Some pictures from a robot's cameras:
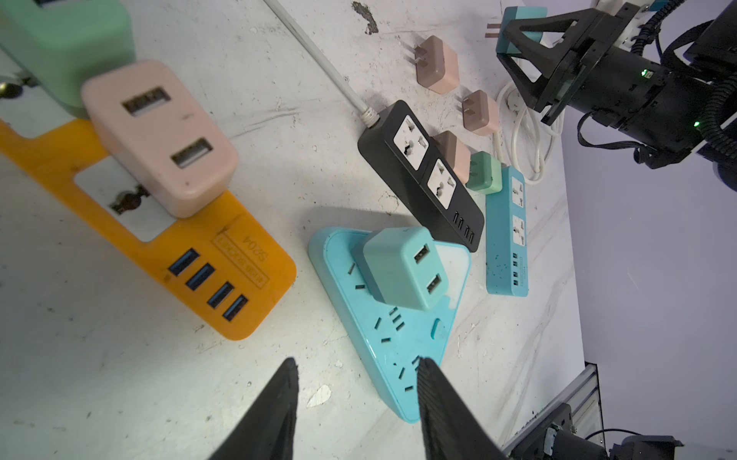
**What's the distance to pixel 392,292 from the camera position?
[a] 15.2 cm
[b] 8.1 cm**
[a] 15.2 cm

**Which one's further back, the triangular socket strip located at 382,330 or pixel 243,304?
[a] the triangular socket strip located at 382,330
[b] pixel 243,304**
[a] the triangular socket strip located at 382,330

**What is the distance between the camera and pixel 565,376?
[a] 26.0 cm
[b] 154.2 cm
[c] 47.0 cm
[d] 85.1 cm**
[c] 47.0 cm

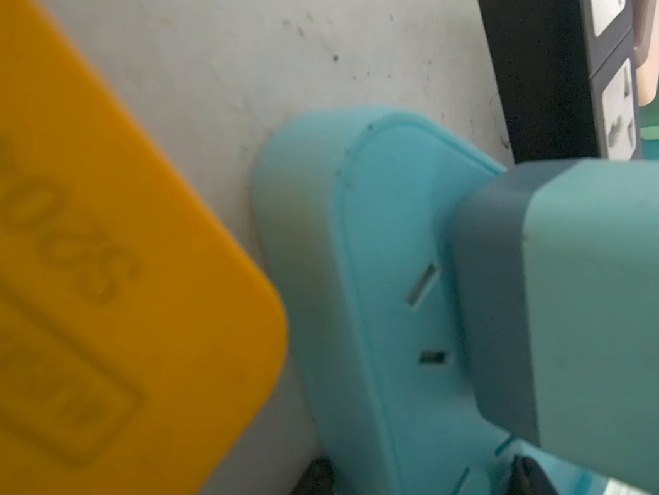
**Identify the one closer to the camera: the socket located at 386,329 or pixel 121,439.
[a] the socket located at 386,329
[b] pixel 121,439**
[b] pixel 121,439

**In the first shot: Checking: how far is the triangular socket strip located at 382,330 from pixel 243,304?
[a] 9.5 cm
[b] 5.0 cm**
[a] 9.5 cm

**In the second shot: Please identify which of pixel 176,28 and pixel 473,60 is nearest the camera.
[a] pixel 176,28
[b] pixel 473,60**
[a] pixel 176,28

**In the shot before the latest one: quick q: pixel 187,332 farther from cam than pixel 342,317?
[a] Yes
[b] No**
[b] No

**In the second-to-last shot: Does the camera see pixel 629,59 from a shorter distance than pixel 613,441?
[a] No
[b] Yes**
[b] Yes

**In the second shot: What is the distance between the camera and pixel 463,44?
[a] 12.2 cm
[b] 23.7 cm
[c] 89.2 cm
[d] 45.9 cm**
[a] 12.2 cm

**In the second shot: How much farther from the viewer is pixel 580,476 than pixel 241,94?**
3.0 cm

